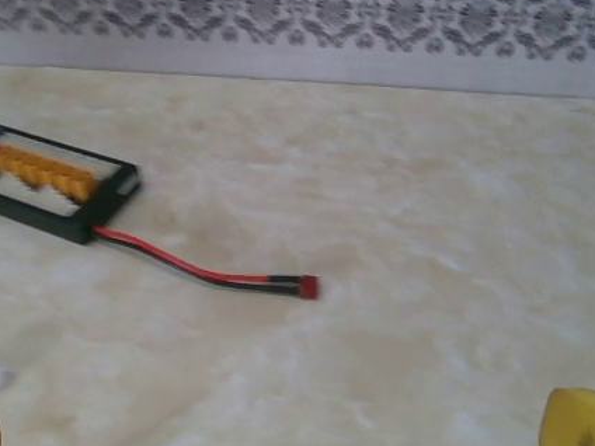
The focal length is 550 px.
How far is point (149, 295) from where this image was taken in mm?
321

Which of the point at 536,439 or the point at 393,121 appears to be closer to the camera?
the point at 536,439

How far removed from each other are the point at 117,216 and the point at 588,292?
0.987 feet

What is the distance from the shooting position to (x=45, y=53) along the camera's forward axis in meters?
0.508

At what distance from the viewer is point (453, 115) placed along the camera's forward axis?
47.4 cm

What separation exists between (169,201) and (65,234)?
2.86 inches

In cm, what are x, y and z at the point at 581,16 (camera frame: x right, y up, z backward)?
(23.1, 16.9, -45.5)

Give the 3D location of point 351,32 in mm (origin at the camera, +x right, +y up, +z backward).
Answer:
(46, 165, -477)

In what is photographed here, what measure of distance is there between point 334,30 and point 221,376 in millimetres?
320

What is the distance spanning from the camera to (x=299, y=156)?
42.5 centimetres

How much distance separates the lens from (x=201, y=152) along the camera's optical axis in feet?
1.395

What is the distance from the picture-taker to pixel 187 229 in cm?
36.3

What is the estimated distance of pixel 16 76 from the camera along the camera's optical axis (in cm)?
50.0

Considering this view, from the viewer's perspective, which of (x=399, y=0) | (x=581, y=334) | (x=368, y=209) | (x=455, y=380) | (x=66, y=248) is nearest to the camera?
(x=455, y=380)

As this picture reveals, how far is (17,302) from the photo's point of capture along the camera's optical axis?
1.028ft

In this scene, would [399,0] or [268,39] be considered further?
[268,39]

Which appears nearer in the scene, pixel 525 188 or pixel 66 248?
pixel 66 248

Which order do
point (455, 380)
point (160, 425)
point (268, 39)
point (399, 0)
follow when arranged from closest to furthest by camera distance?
point (160, 425)
point (455, 380)
point (399, 0)
point (268, 39)

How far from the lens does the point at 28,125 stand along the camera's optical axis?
17.40 inches

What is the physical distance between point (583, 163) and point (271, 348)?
0.291 metres

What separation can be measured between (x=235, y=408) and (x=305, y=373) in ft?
0.134

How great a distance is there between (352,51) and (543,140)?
17.6 cm

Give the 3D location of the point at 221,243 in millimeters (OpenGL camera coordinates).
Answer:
(-50, -13, -355)
